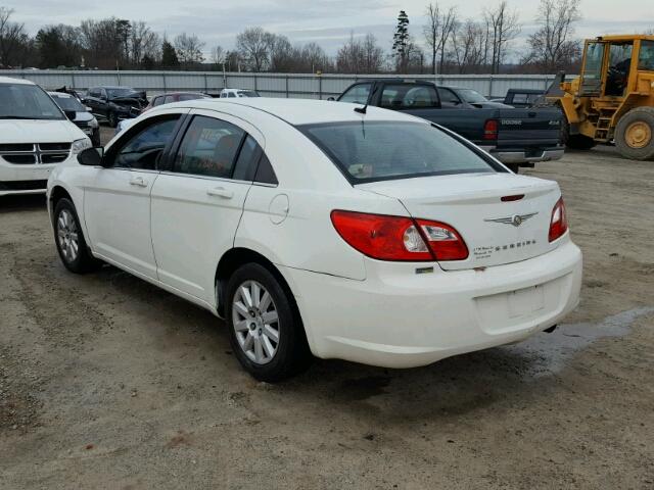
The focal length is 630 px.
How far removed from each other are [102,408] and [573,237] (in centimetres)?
602

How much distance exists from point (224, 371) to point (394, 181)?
159 centimetres

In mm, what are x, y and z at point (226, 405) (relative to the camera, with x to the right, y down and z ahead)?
(-554, 886, 3471)

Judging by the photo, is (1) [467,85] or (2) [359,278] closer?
(2) [359,278]

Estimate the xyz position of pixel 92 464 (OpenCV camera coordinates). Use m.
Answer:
(-1.09, 1.03, 2.94)

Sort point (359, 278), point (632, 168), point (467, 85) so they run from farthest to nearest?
1. point (467, 85)
2. point (632, 168)
3. point (359, 278)

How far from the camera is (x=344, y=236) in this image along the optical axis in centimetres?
311

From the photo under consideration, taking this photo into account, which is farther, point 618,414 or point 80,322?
point 80,322

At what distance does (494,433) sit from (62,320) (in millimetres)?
3257

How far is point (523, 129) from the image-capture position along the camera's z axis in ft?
35.3

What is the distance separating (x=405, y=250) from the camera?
305cm

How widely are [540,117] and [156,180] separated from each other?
8.27 metres

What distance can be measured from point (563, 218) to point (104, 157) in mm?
3489

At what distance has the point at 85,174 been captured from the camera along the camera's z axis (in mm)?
5316

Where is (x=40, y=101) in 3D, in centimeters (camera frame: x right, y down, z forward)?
(-459, -230, 1011)

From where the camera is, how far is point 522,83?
3041cm

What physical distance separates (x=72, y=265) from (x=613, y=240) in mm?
5982

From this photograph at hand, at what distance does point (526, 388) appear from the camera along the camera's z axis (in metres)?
3.69

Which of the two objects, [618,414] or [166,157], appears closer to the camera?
[618,414]

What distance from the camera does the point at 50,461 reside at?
297 cm

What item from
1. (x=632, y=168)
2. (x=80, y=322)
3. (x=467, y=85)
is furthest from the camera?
(x=467, y=85)

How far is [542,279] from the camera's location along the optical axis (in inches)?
133

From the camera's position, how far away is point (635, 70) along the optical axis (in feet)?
52.8
